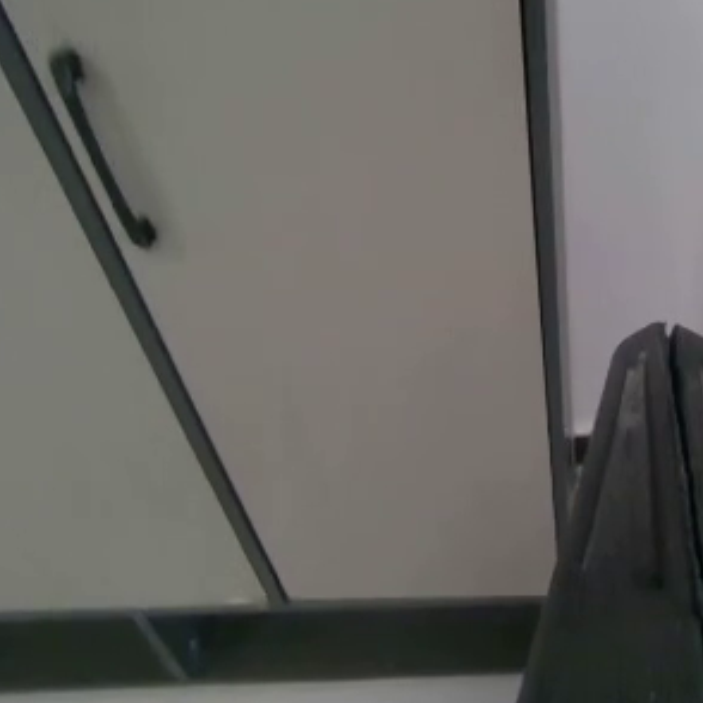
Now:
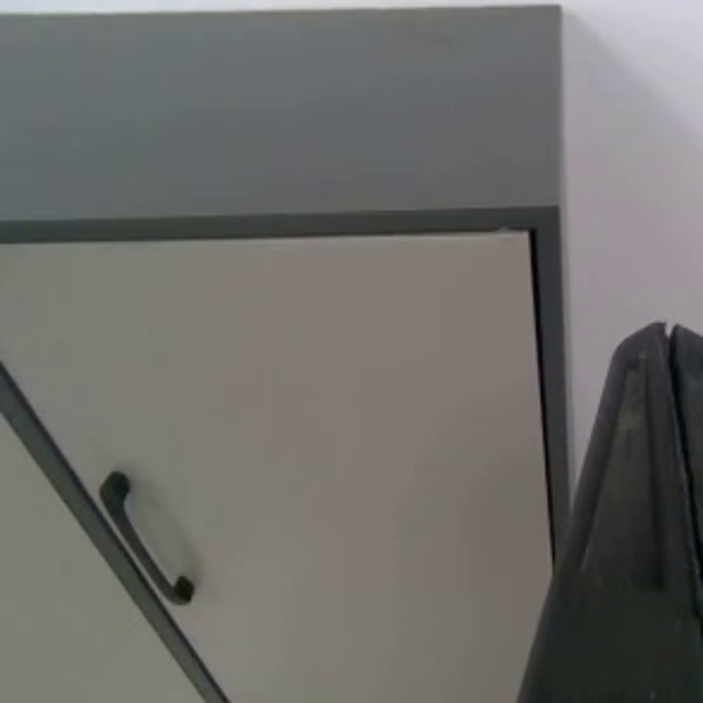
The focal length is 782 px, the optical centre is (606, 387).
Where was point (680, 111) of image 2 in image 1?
out of view
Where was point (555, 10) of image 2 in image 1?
out of view
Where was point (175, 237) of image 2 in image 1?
out of view
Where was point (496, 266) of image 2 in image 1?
out of view
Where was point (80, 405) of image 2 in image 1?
out of view
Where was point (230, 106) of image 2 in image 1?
out of view
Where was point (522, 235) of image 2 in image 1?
out of view
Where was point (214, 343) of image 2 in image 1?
out of view
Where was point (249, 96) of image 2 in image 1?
out of view
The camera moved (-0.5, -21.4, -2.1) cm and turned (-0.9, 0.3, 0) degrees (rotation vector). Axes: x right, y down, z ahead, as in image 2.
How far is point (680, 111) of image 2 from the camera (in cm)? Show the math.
Match in image 1: out of view, so can't triangulate
Depth: about 51.1 cm
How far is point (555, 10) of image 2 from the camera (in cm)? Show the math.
Match in image 1: out of view, so can't triangulate
Depth: about 45.6 cm
